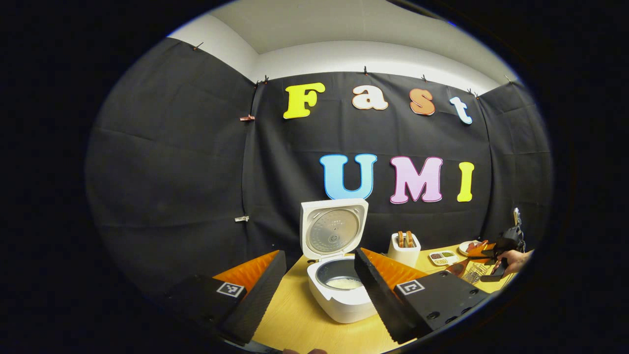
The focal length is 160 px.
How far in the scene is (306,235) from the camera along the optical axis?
18.64 inches

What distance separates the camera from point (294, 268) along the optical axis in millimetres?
671

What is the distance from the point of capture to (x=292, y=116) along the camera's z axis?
970mm

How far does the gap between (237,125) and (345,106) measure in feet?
2.356

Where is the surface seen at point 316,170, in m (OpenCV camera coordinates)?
(0.009, -0.056, 0.933)

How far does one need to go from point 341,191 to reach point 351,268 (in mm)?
500

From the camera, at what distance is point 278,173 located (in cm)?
96.1

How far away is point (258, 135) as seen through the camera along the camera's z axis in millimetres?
1001

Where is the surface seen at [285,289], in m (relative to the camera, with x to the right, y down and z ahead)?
(-0.118, 0.505, 0.477)

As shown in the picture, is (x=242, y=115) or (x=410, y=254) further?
(x=242, y=115)

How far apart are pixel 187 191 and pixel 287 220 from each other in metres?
0.625

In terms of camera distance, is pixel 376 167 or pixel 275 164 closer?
pixel 376 167

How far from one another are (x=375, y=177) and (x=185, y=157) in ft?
3.311

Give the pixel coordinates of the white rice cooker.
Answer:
(344,300)

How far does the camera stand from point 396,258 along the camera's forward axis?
20.36 inches

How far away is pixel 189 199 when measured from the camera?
56.7cm

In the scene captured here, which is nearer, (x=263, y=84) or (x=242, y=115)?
(x=242, y=115)

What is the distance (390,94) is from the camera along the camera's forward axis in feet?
2.759
